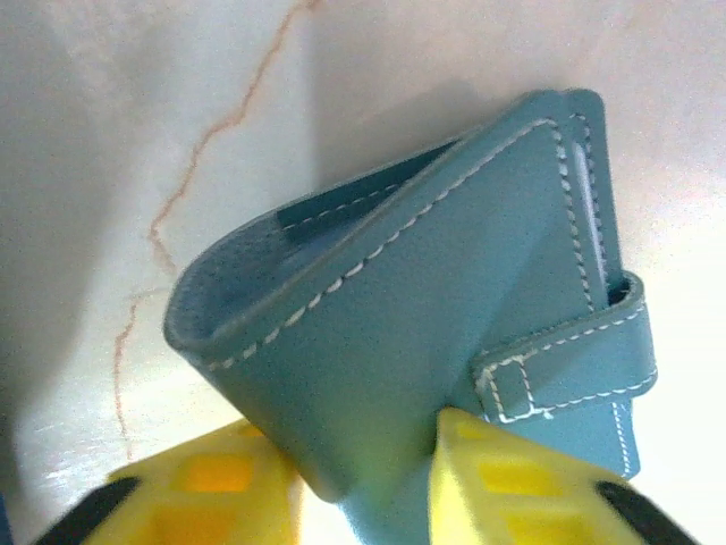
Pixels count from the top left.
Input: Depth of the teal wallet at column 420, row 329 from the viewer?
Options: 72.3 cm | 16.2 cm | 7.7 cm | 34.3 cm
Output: 7.7 cm
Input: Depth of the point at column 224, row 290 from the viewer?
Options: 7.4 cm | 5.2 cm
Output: 7.4 cm
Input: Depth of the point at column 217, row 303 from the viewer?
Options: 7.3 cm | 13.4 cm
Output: 7.3 cm
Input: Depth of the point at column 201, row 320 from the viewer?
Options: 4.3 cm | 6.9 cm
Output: 6.9 cm
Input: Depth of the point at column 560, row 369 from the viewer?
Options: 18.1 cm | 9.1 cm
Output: 9.1 cm
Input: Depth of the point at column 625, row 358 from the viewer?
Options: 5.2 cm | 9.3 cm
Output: 9.3 cm
